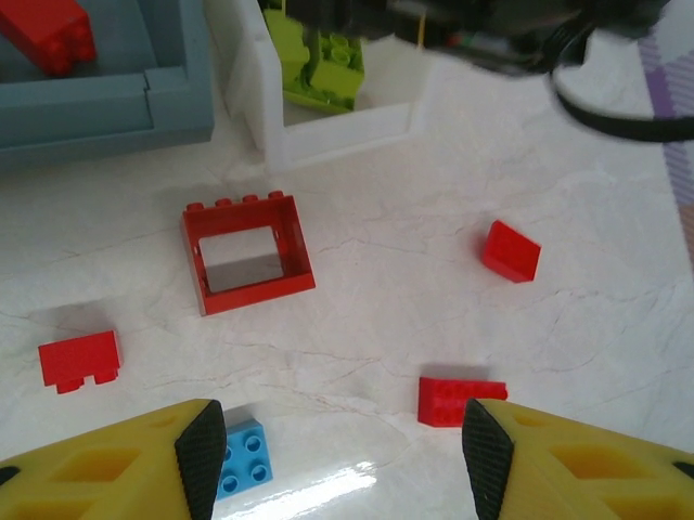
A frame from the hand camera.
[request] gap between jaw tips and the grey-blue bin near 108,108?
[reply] approx. 18.6 cm
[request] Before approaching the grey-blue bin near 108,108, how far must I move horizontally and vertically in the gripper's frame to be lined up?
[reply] left: 10.9 cm, up: 5.0 cm
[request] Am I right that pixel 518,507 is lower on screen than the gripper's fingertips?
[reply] yes
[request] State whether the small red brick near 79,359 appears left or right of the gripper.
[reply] left
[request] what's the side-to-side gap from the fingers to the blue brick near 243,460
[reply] left: 5.4 cm
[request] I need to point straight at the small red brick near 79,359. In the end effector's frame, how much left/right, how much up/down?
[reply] left: 12.4 cm, down: 5.7 cm
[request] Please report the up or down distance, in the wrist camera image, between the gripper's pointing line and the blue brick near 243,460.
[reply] down: 12.8 cm
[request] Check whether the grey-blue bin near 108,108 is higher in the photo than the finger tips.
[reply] yes
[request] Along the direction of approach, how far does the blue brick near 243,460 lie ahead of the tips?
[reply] approx. 9.3 cm
